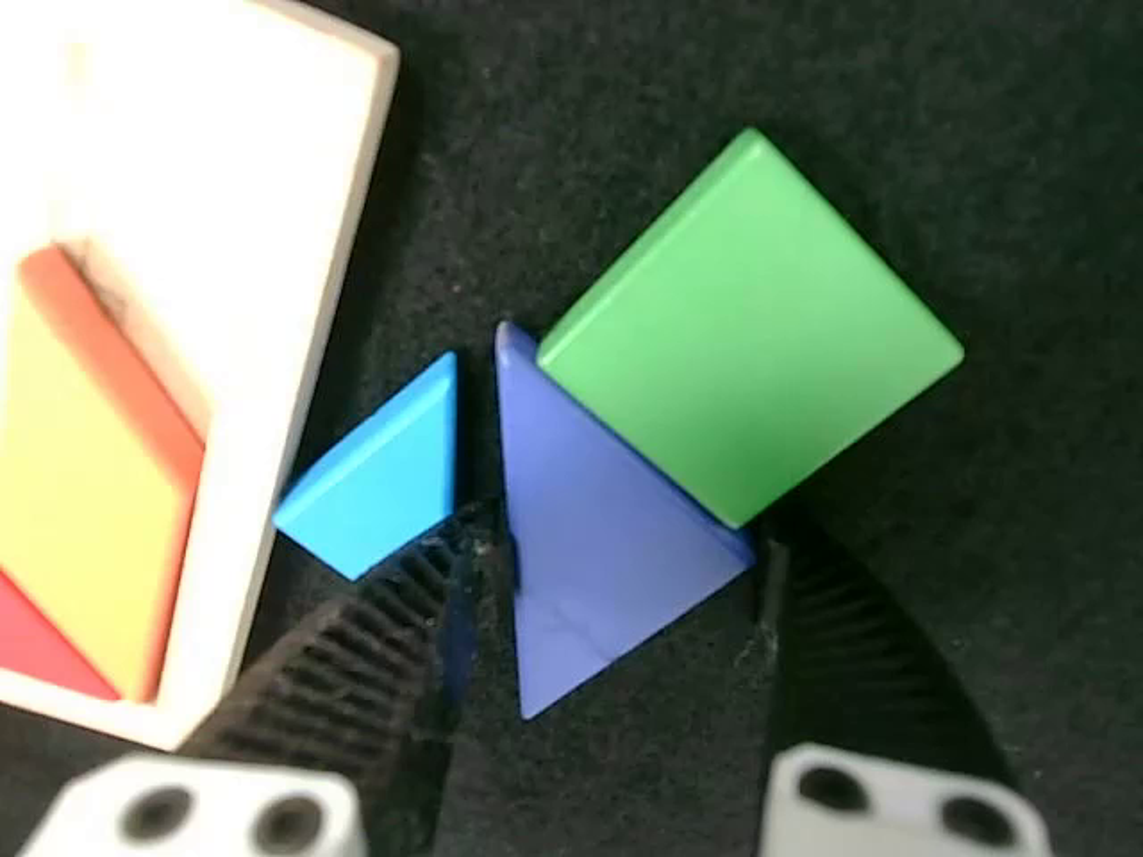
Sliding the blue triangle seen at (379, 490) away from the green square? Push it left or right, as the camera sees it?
left
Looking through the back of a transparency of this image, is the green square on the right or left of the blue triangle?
left
